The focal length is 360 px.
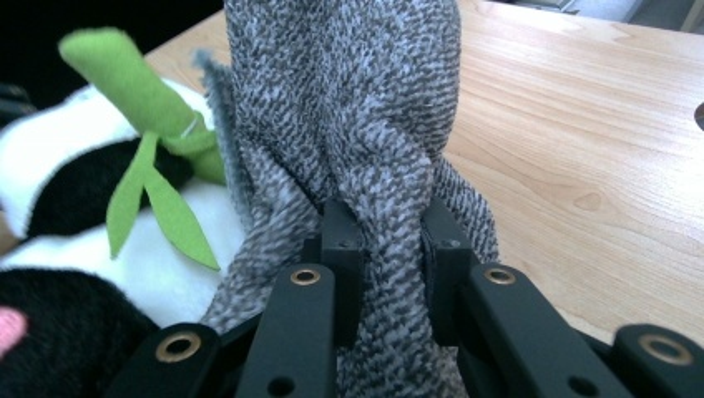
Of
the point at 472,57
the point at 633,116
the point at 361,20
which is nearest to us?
the point at 361,20

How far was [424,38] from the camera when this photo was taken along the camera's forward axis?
0.085 meters

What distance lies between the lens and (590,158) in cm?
22.4

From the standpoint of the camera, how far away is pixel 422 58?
0.278 feet

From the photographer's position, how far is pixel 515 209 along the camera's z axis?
0.699 feet

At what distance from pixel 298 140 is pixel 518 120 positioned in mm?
211

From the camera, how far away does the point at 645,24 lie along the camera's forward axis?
1269 mm

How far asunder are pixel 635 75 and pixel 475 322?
0.288 meters

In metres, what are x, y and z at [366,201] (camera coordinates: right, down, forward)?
(0.004, 0.001, 0.085)

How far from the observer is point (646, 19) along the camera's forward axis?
1279mm

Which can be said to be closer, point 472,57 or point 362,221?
point 362,221

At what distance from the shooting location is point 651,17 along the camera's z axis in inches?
50.20

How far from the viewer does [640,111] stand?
0.239 metres

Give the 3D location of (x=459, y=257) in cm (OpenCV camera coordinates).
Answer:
(2.3, 1.2, 7.5)

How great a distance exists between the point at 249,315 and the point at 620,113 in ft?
0.891

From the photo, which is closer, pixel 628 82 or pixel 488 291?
pixel 488 291

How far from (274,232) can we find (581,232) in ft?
0.581

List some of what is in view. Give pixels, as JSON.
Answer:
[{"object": "sprig", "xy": [123, 67]}]
